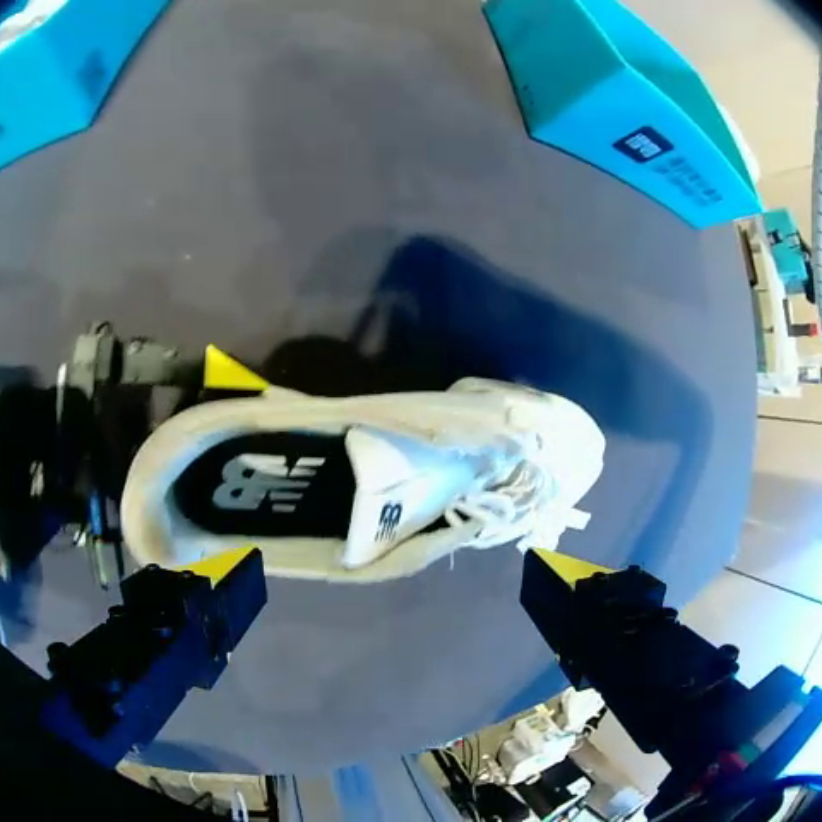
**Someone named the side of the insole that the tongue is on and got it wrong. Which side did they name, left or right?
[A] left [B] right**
A

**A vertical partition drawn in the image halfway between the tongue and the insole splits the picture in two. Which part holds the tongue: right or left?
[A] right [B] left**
A

